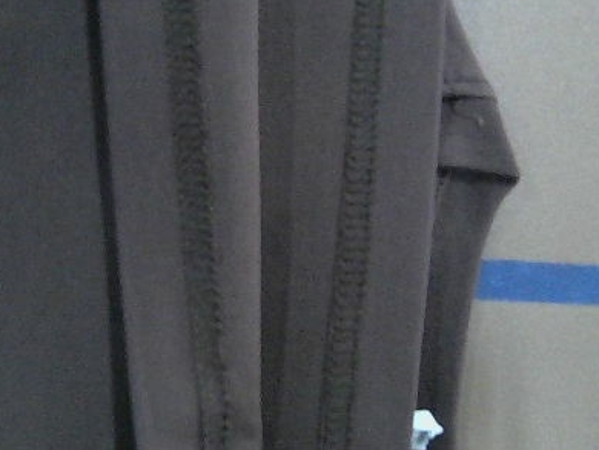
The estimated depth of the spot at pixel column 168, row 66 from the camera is 16 centimeters.
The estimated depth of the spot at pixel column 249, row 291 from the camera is 16 centimeters.
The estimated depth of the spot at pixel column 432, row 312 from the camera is 17 centimeters.
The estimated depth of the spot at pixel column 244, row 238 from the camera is 16 centimeters.
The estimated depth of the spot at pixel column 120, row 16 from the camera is 16 centimeters.
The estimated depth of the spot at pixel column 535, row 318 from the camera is 17 centimeters.
